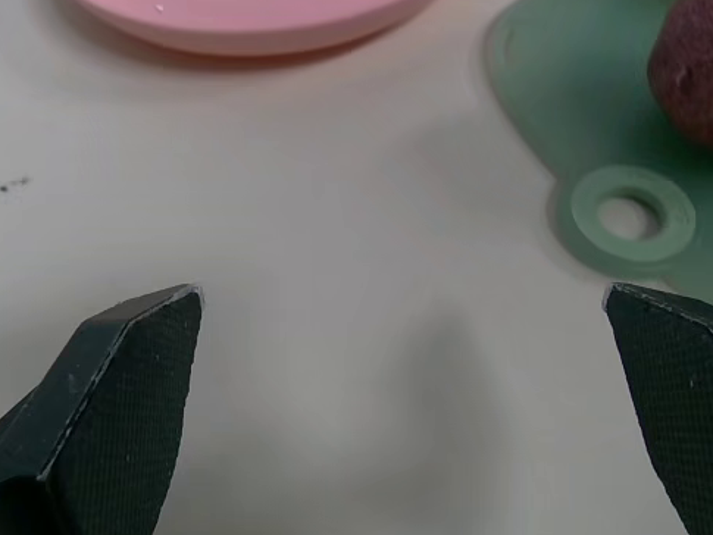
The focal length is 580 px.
### What's the depth to point (529, 150)? [cm]
Approximately 18.8 cm.

### I'm trying to figure out if point (424, 162) or point (84, 403) is closer to the camera. Which?
Point (84, 403).

### how far is point (424, 162) from point (585, 235) in real life
[cm]
Approximately 5.5 cm.

### Which is at less depth: point (237, 59) or point (585, 235)?
Point (585, 235).

